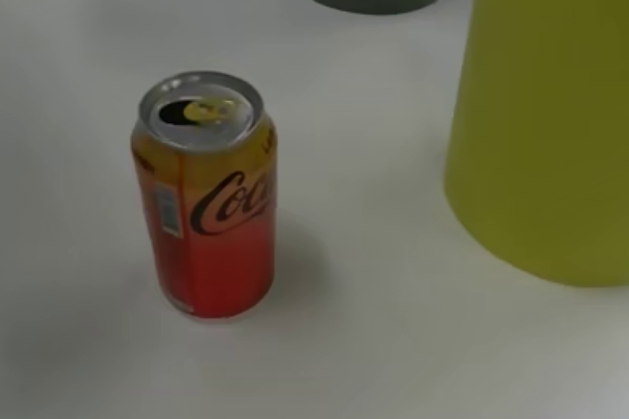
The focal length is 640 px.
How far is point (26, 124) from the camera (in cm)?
44.2
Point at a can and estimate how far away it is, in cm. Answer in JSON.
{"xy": [207, 197], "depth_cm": 27.6}
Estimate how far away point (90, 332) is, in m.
0.341
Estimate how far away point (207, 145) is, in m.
0.265
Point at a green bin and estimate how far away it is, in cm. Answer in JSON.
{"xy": [592, 49], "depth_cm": 27.4}
